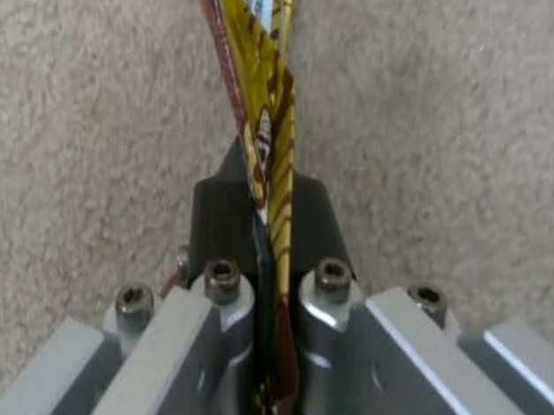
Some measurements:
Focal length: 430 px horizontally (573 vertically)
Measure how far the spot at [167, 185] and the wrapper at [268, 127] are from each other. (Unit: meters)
Close to 0.032 meters.
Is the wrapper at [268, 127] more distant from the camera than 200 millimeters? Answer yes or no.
no
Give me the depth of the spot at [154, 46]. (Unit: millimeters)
Depth: 128 millimeters.
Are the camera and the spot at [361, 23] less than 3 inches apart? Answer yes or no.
no
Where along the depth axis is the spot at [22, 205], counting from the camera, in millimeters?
Close to 114 millimeters.
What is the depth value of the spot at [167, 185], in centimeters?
Roughly 11.9 centimeters from the viewpoint.
